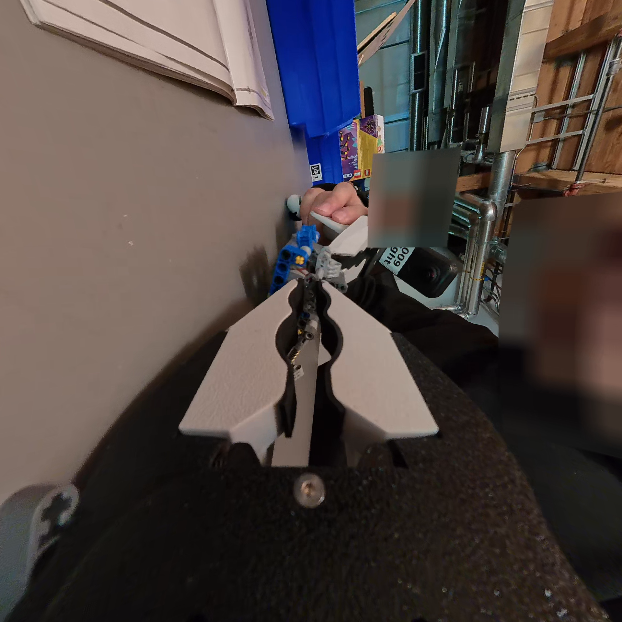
Prompt: Work out how far the spot at pixel 477,86 is from the camera's viewpoint.
[1] 4240 mm [2] 8991 mm
Response: [1]

Prompt: Is the blue beam near 286,266 nearer to the camera than the spot at pixel 544,131, or the other way round?
[1] the blue beam near 286,266 [2] the spot at pixel 544,131
Response: [1]

Prompt: How far is the spot at pixel 452,369 from where the picture was taken?
[1] 81 mm [2] 341 mm [3] 167 mm [4] 40 mm
Response: [2]

Prompt: what depth is the spot at pixel 503,453 at
[1] 13 mm [2] 22 mm [3] 60 mm [4] 36 mm
Response: [3]

